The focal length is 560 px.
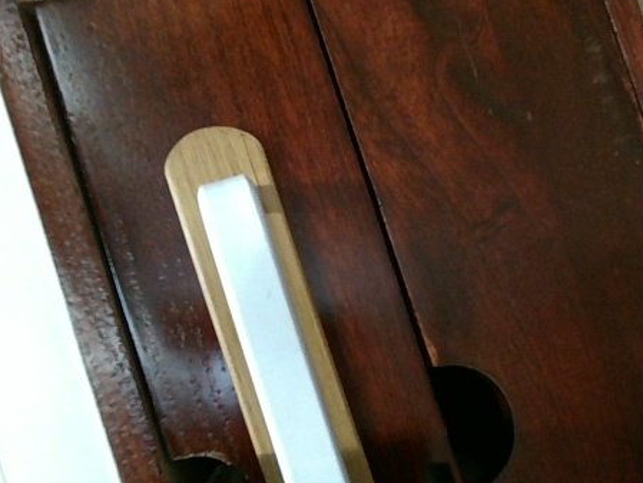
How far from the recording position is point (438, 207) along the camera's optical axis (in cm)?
17.5

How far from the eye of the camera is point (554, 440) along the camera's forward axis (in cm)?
16.8

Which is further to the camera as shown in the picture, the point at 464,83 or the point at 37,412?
the point at 464,83

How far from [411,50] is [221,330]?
0.350 ft

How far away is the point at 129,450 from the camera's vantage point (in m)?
0.16

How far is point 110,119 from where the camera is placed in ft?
0.57

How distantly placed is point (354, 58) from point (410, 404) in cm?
11.0

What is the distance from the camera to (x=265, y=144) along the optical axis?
175 millimetres

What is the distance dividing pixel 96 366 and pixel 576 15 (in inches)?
7.50

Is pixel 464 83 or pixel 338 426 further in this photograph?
pixel 464 83

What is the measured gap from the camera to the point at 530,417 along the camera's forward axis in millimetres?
169

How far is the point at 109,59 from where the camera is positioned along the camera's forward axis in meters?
0.18

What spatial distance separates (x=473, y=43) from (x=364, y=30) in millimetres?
36

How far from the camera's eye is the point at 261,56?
0.18 m

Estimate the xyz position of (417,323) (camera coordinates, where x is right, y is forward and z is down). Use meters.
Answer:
(0.030, 0.170, 0.025)

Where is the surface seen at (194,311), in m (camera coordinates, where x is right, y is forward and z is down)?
(-0.037, 0.167, 0.021)

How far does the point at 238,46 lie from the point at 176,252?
66mm

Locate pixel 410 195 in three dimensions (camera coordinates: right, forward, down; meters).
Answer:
(0.028, 0.175, -0.014)

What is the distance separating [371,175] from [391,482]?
0.09 m

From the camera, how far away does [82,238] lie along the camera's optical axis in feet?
0.55

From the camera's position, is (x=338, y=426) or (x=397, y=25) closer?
(x=338, y=426)
